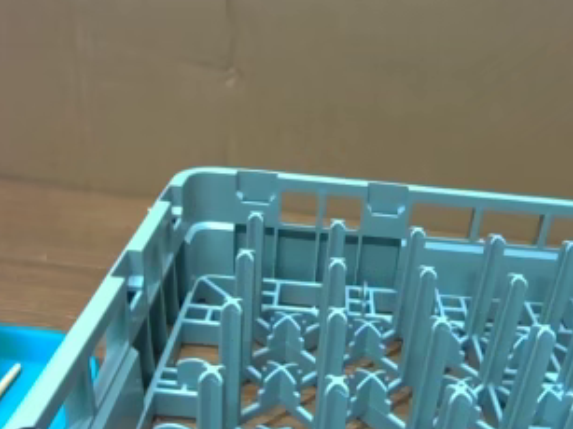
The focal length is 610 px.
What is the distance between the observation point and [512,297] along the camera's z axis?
1.148 feet

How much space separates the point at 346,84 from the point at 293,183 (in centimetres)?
18.4

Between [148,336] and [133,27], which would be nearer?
[148,336]

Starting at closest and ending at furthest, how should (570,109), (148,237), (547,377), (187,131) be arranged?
(148,237) → (547,377) → (570,109) → (187,131)

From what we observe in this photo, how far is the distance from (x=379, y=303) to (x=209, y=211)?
0.14 meters

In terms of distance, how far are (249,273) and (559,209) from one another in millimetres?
241

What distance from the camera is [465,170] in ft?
1.94

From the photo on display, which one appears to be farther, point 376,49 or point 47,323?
point 376,49

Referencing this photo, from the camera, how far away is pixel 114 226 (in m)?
0.58

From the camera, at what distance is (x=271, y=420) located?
35.4 centimetres

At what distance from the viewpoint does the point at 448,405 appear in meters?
0.25

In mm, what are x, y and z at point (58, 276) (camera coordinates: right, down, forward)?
(-179, 50, 495)

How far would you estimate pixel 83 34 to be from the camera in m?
0.60

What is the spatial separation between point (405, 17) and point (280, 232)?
0.789ft

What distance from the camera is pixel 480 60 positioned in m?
0.55

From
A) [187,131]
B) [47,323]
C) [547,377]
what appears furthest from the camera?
[187,131]

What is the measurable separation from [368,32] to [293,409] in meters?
0.36

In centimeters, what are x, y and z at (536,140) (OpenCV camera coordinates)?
(24.2, -7.1, 56.9)

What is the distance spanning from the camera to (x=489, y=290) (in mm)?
417

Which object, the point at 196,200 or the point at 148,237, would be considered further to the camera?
the point at 196,200

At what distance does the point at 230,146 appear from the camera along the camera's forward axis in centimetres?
62.0

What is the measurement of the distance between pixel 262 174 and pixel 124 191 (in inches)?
10.69

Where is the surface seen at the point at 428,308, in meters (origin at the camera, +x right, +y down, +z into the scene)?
(0.084, 0.056, 0.351)
